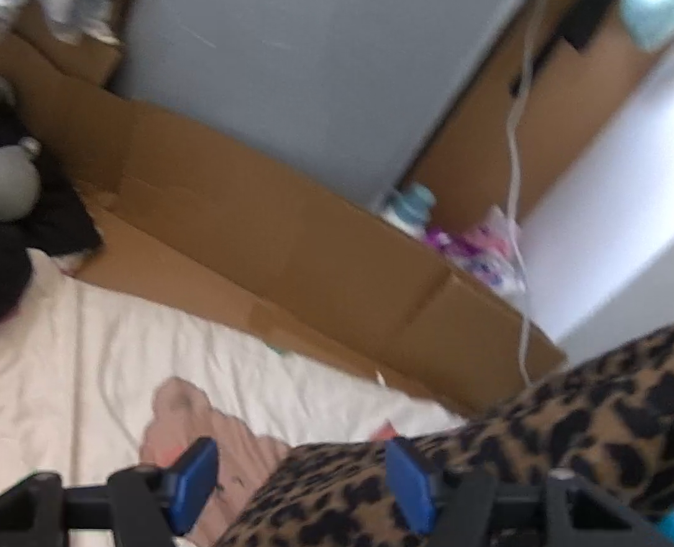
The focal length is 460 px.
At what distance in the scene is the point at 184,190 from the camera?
659 mm

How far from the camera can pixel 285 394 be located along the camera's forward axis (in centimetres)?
60.8

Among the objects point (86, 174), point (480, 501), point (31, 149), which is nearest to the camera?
point (480, 501)

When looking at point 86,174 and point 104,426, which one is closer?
point 104,426

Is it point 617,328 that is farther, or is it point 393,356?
point 393,356

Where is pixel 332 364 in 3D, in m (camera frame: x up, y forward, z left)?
(-0.143, 0.712, 0.006)

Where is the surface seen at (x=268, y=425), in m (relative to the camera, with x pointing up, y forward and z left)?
(-0.197, 0.565, 0.089)

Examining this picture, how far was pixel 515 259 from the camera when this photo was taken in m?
0.736

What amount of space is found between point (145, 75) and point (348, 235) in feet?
1.241

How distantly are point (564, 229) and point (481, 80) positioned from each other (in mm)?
302

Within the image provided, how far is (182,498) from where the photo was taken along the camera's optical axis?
0.091 meters

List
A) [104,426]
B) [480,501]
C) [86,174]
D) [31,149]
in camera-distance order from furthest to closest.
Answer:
[86,174], [31,149], [104,426], [480,501]

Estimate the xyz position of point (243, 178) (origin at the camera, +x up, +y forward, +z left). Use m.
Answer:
(0.136, 0.629, 0.130)

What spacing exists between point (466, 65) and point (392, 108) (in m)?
0.116

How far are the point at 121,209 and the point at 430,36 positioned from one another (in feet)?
1.782

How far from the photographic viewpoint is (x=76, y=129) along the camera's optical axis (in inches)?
23.57

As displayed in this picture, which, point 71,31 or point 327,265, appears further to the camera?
point 327,265

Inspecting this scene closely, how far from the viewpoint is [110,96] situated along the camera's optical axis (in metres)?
0.563

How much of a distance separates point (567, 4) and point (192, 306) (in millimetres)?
790

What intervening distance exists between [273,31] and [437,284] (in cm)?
41.1

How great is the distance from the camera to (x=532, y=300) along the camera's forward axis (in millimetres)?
758

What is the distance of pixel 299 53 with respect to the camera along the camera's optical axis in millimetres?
538

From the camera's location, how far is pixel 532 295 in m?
0.762
